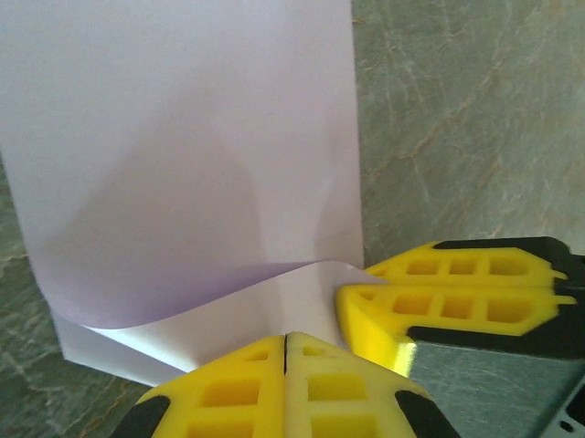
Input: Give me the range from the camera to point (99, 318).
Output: 7.8 centimeters
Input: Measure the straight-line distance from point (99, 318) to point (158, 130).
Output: 4.4 centimeters
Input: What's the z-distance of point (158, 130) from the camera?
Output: 8.2 centimeters
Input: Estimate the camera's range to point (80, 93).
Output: 7.2 centimeters
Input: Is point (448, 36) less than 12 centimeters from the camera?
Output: no
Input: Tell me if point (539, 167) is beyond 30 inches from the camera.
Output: no
